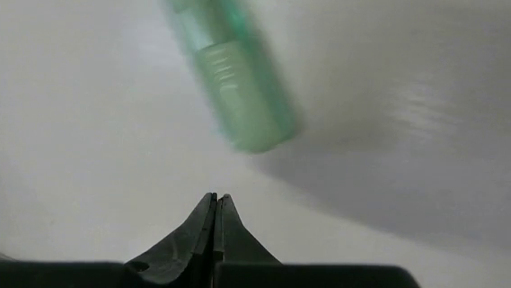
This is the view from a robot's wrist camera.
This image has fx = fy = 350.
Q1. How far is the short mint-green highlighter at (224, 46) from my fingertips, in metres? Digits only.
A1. 0.062

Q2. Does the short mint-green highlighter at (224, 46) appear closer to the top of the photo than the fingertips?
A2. yes

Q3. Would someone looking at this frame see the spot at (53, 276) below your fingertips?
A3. yes

